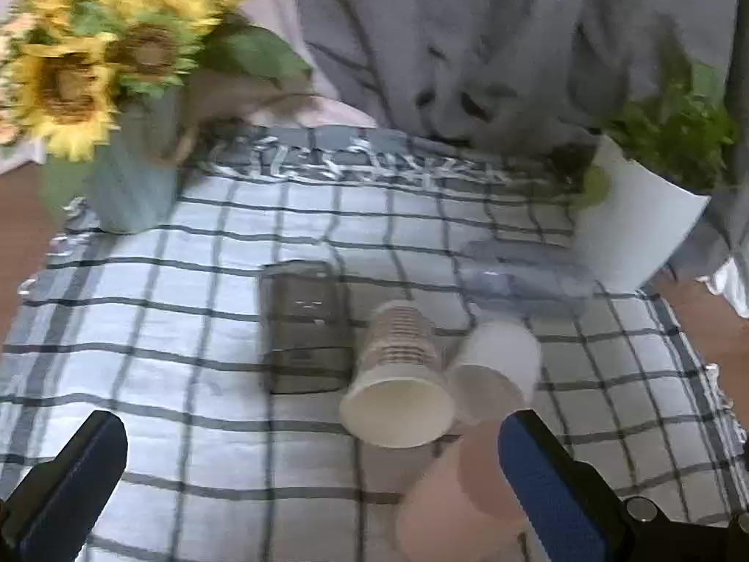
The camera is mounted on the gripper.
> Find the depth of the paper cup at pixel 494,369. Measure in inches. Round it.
11in
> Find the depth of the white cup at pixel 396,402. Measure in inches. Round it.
11in
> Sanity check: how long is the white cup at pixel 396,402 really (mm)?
94mm
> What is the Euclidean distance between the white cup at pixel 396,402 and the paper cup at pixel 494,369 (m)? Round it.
0.07m
